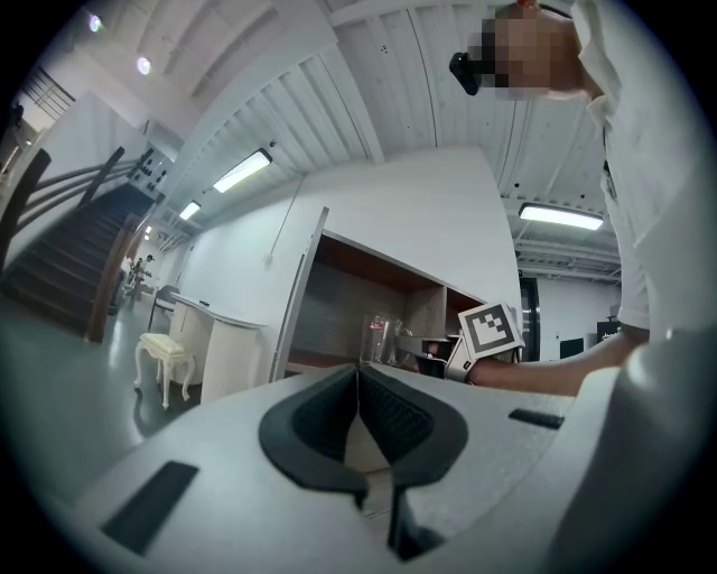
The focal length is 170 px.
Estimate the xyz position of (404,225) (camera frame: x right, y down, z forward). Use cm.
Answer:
(33.6, -41.6, 112.5)

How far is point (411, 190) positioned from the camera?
3.990 ft

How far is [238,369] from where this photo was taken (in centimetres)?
95.5

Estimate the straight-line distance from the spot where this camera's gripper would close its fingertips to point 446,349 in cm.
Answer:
17.4

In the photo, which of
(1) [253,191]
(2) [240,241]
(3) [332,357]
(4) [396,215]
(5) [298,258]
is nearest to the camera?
(3) [332,357]

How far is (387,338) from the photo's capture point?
30.6cm

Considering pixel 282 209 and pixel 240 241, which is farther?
pixel 240 241

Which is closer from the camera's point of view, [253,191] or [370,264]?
[370,264]

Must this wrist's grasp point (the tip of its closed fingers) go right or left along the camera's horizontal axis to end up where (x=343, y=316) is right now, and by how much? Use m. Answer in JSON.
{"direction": "left", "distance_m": 0.041}

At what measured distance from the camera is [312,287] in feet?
1.238

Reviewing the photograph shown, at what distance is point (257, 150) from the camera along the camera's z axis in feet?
4.219

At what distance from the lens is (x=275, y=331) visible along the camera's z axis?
4.091ft

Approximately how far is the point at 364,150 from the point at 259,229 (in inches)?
60.75

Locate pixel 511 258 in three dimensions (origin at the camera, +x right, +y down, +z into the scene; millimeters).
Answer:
(903, -156, 782)

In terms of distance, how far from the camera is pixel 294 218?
1.663 meters

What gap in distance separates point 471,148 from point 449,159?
0.980ft

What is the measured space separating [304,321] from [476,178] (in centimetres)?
154.7

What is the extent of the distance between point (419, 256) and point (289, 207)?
5.120 feet

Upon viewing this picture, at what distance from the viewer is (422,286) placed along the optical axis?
0.412 meters

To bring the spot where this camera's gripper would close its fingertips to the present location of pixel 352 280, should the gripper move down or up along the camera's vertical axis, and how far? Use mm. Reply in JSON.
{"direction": "up", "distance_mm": 64}

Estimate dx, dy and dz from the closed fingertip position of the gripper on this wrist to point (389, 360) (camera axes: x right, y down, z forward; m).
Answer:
(0.054, 0.092, 0.196)

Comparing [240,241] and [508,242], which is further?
[240,241]

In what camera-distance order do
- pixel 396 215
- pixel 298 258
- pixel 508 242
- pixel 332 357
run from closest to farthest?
1. pixel 332 357
2. pixel 508 242
3. pixel 396 215
4. pixel 298 258

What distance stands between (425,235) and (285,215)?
1.518 metres

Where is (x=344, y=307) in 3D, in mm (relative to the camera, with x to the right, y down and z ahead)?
(-31, 55, 408)

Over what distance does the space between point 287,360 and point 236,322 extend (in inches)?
35.97

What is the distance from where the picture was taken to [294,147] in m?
1.566
